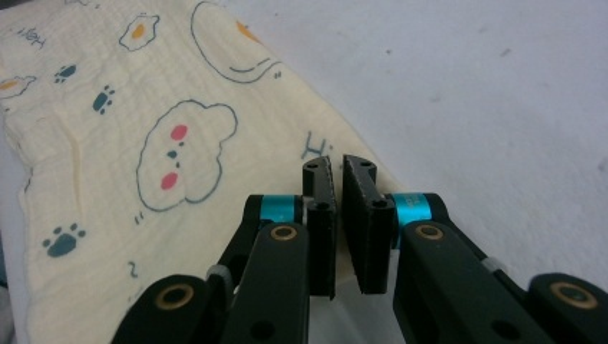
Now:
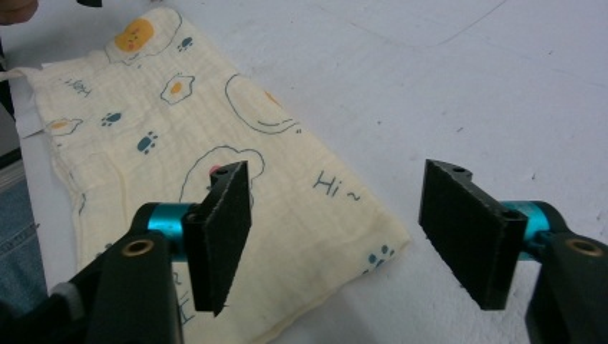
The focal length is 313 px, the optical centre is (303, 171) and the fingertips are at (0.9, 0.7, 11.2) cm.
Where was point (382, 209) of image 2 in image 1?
[386, 176]
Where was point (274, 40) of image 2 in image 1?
out of view
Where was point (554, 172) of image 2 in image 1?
out of view
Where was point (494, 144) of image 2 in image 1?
[557, 69]
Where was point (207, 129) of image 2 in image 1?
[170, 80]
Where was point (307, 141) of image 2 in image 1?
[289, 88]
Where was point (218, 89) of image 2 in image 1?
[184, 28]
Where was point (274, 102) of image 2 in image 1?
[250, 37]
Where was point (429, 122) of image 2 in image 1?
[460, 45]
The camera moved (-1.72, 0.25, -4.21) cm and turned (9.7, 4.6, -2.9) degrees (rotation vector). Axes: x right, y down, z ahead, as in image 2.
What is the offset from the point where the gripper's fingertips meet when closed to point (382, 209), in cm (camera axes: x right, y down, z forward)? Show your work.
Match in image 1: (386, 176)
Lens distortion: small
Corrected for the turn = (386, 176) rotated by (-9.7, -4.6, 2.9) degrees = (359, 233)
Shift in y = 233 − 209 = 24 px
Pixels from centre = 233 − 171 = 62 px
Depth = (focal length × move down − pixels from centre × move ahead) ÷ shift = (313 × 0.25 − 62 × (-4.21)) ÷ 24 = (78.25 − (-261.02)) ÷ 24 = 339.27 ÷ 24 = 14.1 cm
Right of the camera = (x − centre x) × depth ÷ focal length = (382 − 303) × 14.1 ÷ 313 = 3.6 cm
Down from the camera = (y − centre y) × depth ÷ focal length = (209 − 171) × 14.1 ÷ 313 = 1.7 cm
From the fingertips = (right, down, depth) − fingertips = (3.6, 1.7, 14.1) − (0.9, 0.7, 11.2) = (2.7, 1.0, 2.9) cm
Would the fingertips close on that exact spot? no
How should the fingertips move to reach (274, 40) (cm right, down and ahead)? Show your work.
Match in image 1: out of view, so can't triangulate
Depth by eye ≈ 25.7 cm
Right of the camera = (x − centre x) × depth ÷ focal length = (274 − 303) × 25.7 ÷ 313 = -2.4 cm
Down from the camera = (y − centre y) × depth ÷ focal length = (40 − 171) × 25.7 ÷ 313 = -10.8 cm
From the fingertips = (right, down, depth) − fingertips = (-2.4, -10.8, 25.7) − (0.9, 0.7, 11.2) = (-3.3, -11.5, 14.5) cm
Would the fingertips close on that exact spot? no
